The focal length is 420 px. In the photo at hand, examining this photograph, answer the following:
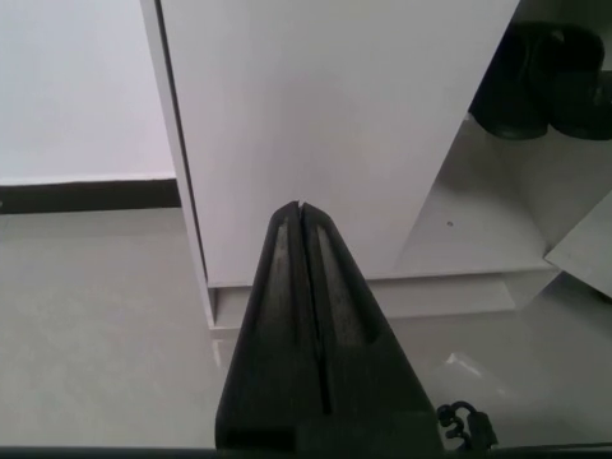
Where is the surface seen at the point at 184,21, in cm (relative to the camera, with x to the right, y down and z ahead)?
(-6.9, -11.7, 22.7)

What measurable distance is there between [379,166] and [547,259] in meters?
0.27

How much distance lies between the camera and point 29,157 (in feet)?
1.75

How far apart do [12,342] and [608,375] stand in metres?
0.76

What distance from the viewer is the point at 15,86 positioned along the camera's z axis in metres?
0.46

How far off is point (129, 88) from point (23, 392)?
38.6 cm

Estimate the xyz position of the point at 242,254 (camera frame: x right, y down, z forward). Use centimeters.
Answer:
(-6.3, 2.4, 40.3)

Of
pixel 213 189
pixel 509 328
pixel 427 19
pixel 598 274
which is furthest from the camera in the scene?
pixel 509 328

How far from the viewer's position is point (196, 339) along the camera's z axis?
521 mm

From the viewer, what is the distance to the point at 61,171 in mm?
559

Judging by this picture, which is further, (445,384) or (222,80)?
(445,384)

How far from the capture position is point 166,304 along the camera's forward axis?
544 mm

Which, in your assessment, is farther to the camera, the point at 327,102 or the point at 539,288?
the point at 539,288

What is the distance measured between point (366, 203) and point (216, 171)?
137mm

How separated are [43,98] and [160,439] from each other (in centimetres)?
42.9

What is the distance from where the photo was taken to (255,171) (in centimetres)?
32.2

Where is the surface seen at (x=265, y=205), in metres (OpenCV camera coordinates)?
(-0.036, -0.020, 0.355)

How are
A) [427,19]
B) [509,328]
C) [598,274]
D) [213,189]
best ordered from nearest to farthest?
[427,19]
[213,189]
[598,274]
[509,328]

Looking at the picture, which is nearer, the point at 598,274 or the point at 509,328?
the point at 598,274

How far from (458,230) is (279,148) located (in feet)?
0.93

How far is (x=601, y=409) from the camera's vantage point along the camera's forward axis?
0.53 meters

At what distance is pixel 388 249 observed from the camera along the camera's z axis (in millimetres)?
433

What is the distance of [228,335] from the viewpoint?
1.748ft
